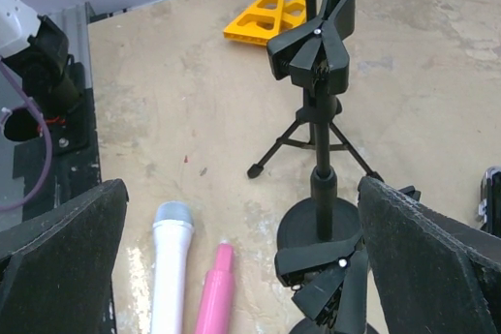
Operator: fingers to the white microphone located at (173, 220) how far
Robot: around 0.350 metres
